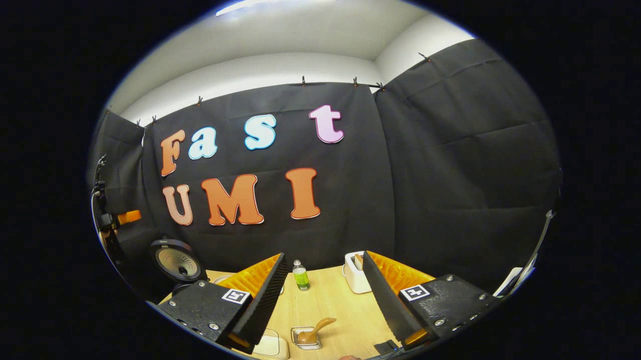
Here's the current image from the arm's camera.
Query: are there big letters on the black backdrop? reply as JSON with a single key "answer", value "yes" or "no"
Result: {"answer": "yes"}
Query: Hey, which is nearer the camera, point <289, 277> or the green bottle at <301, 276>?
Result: The green bottle at <301, 276>
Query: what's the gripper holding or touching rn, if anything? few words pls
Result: Nothing, the jaws are open and empty
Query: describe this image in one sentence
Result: A fisheye view from a gripper with two open orange-and-black jaws over a wooden table with a few items on it, in front of black curtains decorated with large letters reading "Fast UMI".
